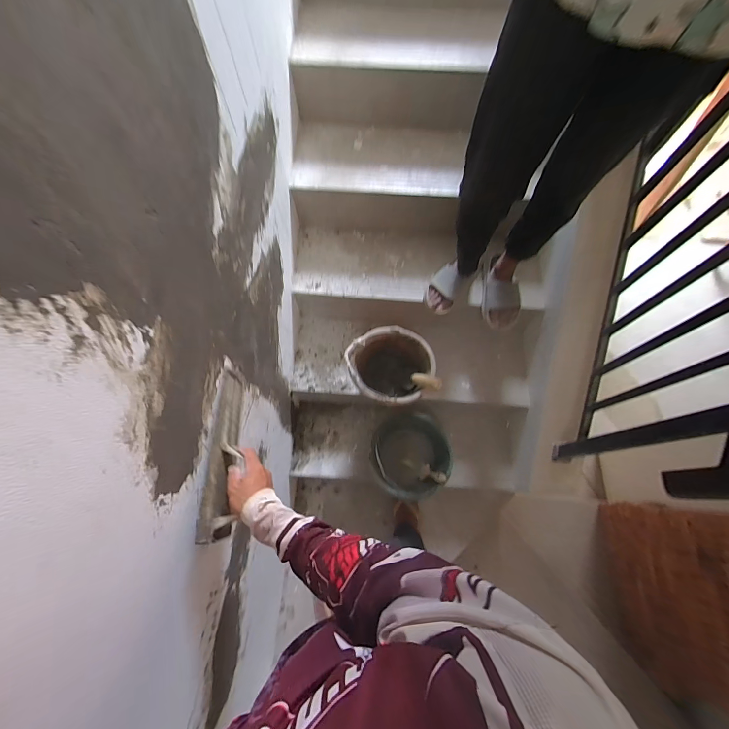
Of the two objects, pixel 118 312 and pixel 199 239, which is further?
pixel 199 239

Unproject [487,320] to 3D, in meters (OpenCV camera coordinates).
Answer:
(0.393, -0.141, 1.056)

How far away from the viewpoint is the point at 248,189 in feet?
2.275

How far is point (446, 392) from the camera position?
1.243m

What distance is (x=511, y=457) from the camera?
1188 millimetres

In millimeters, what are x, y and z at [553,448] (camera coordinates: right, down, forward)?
(598, 267, 1041)

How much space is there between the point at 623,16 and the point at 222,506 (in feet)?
2.882

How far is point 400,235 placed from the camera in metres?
1.123

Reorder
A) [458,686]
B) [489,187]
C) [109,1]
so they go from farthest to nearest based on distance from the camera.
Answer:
[489,187], [109,1], [458,686]

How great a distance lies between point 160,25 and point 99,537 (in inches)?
23.73

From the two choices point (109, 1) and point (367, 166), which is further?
point (367, 166)

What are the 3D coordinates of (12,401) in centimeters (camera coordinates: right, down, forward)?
(-28.1, 3.0, 26.3)

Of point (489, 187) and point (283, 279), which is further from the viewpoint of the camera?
point (283, 279)

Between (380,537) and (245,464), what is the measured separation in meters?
0.996

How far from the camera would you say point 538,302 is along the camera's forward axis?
109.8 centimetres

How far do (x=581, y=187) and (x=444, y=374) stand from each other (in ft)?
2.243

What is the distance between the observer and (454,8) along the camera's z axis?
92.9cm

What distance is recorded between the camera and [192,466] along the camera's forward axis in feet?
1.779

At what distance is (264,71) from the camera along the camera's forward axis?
2.443 feet

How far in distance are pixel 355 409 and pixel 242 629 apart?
2.352ft

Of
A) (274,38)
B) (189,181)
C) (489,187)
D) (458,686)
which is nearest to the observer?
(458,686)

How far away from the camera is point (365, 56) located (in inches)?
37.44

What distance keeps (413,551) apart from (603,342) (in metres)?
0.885
